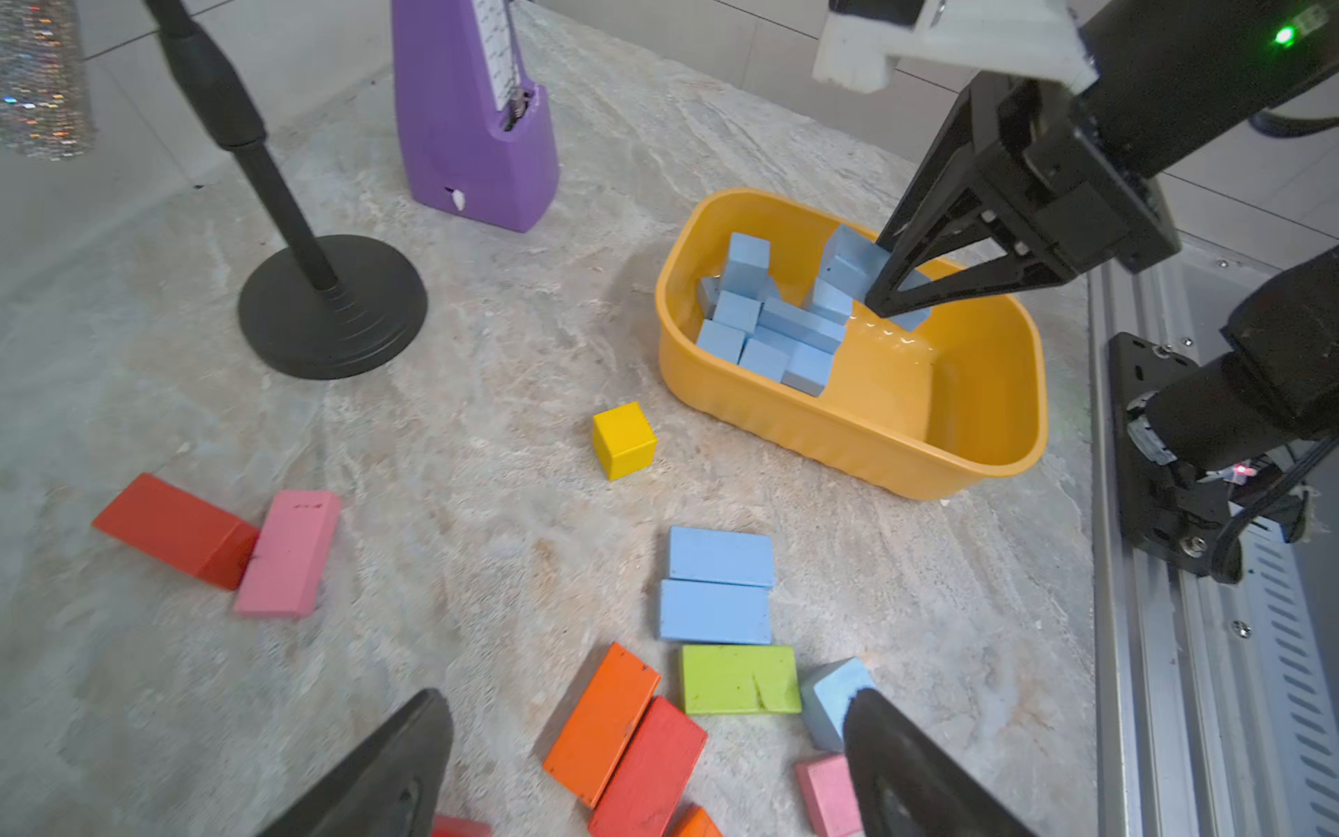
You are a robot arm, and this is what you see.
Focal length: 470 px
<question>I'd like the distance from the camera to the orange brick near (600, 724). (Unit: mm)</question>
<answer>213 mm.</answer>
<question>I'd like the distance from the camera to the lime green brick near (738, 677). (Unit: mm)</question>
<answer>230 mm.</answer>
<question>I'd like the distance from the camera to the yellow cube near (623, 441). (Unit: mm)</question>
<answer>266 mm.</answer>
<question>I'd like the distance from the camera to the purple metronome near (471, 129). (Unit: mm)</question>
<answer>314 mm.</answer>
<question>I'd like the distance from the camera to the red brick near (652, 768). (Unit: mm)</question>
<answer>208 mm.</answer>
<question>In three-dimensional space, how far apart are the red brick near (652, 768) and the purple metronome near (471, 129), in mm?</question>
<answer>My estimate is 367 mm.</answer>
